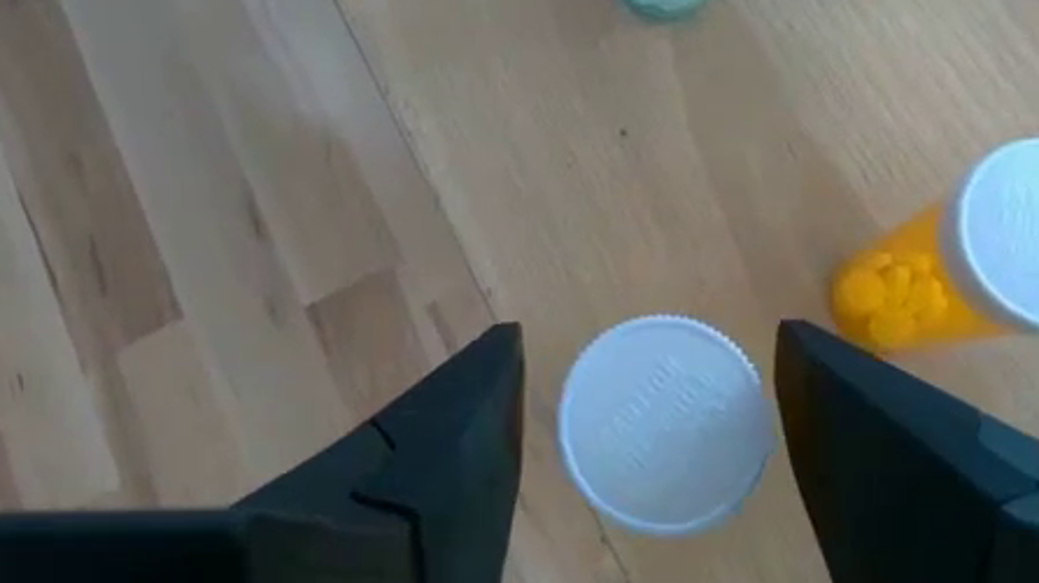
If the image were spun half a turn in its own plane, would the white cap at (665, 418) lie to the left or right of the bottle at (1023, 257)? -> Right
If a spotlight crossed the photo starting at the right edge, would it light the bottle at (1023, 257) before or after lighting the centre? -> Before
